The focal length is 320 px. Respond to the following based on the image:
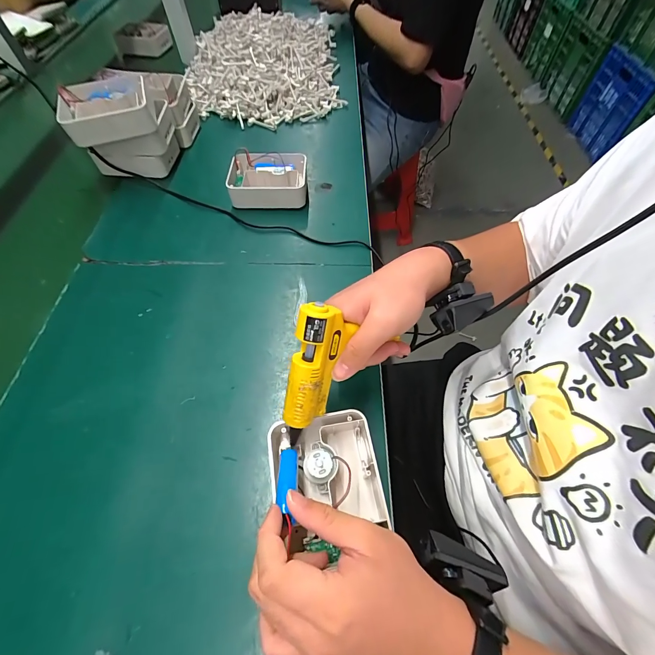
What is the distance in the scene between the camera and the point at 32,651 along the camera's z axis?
26.5 centimetres

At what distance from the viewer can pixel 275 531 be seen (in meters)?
0.22

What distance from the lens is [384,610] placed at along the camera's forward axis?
0.20 meters

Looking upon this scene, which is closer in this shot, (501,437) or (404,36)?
(501,437)

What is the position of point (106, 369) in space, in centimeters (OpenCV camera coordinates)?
(-26.8, 5.1, 39.1)

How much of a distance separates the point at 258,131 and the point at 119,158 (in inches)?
10.76

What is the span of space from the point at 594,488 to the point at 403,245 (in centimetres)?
137.9

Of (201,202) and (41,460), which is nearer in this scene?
(41,460)

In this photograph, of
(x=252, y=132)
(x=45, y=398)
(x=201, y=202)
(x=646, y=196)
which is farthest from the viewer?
(x=252, y=132)

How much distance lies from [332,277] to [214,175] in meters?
0.31

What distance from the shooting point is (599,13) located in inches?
69.68

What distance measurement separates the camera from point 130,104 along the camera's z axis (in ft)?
1.61

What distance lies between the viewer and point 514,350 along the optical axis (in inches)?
13.62

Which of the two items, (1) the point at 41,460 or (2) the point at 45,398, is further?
(2) the point at 45,398

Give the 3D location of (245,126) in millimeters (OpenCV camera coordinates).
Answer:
(-175, -430, 687)

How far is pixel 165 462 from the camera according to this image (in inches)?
13.22

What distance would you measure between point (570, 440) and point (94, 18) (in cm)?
167.9

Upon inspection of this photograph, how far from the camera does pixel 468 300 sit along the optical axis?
32.8 centimetres

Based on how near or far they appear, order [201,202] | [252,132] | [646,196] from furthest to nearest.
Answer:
[252,132], [201,202], [646,196]

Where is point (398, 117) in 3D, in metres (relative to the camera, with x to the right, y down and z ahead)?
(0.225, -0.668, 1.022)

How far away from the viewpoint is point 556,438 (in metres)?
0.27

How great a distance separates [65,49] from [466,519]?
1622 mm

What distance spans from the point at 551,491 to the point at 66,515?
44.9 cm
